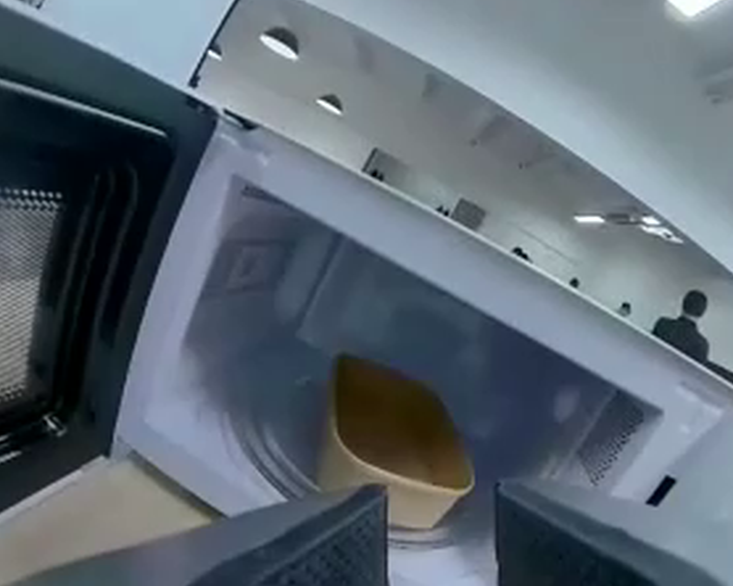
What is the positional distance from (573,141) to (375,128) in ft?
6.703

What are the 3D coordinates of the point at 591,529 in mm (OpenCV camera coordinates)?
(42, 47, 63)

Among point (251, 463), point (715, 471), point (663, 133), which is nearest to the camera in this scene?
point (715, 471)

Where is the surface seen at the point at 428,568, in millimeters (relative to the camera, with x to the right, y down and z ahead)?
(36, 188, 236)

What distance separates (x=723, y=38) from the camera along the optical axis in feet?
6.467

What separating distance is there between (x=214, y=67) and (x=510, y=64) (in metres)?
3.284

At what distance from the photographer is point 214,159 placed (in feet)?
0.710

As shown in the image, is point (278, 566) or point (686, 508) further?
point (686, 508)

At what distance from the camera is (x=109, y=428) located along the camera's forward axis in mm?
245

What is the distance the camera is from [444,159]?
3969 millimetres

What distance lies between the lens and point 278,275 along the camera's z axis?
43.3cm

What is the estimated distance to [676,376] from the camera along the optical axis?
0.170 m

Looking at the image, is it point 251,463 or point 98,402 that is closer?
point 98,402

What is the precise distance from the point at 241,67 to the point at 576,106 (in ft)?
11.547

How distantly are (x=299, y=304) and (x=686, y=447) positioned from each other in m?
0.405

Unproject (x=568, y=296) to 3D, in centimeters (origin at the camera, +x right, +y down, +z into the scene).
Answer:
(10.0, 0.2, 18.2)

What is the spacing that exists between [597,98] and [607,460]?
131.22 inches

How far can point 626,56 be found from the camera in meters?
2.453

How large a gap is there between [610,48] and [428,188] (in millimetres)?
2228

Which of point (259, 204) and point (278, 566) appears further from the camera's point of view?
point (259, 204)

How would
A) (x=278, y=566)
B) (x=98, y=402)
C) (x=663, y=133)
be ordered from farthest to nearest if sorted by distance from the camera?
(x=663, y=133) → (x=98, y=402) → (x=278, y=566)

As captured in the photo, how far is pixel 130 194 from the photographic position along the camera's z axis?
18.7 centimetres

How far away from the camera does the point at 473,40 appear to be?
2629mm
